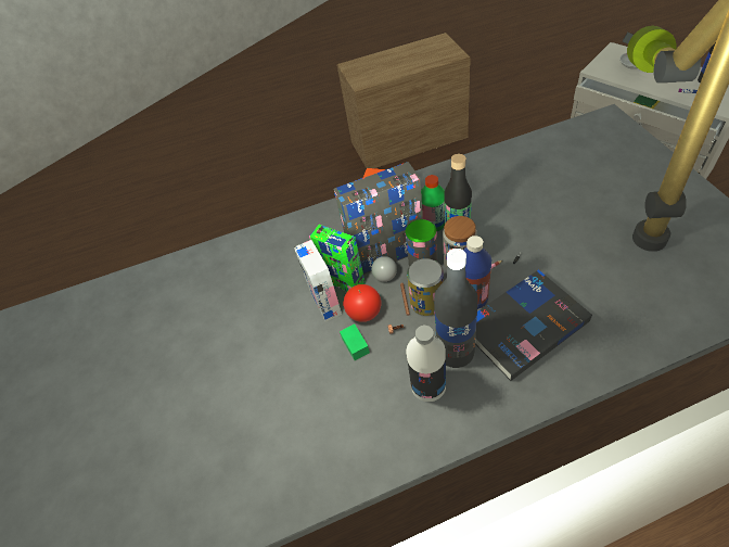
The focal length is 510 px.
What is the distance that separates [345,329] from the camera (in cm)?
106.1

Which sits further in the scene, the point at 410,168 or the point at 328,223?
the point at 328,223

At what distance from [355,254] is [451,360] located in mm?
293

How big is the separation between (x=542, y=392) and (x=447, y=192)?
454mm

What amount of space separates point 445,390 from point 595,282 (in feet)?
1.35

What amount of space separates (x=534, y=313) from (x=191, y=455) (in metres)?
0.71

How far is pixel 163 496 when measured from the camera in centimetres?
93.4

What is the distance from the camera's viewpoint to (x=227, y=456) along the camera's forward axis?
3.156 ft

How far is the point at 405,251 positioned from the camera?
117.7 cm

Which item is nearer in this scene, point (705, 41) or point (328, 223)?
point (705, 41)

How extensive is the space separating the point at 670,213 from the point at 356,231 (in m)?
0.65

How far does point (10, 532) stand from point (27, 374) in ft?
1.07

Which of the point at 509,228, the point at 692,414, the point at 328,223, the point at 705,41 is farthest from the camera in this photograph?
the point at 328,223

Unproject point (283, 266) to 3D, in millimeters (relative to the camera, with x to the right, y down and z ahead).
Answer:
(-189, -17, 1229)

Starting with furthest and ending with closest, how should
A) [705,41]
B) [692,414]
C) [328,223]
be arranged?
1. [328,223]
2. [705,41]
3. [692,414]

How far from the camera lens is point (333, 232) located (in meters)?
1.06

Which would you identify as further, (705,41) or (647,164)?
(647,164)

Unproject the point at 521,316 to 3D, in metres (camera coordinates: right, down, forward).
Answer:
(0.321, 0.087, 1.027)

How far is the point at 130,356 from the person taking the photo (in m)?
1.13

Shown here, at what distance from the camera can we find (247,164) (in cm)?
262.9

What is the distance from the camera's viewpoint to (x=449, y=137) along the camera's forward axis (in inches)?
98.23

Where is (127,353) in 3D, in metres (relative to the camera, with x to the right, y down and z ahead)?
(-0.505, 0.171, 1.136)

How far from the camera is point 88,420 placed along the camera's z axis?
3.442ft
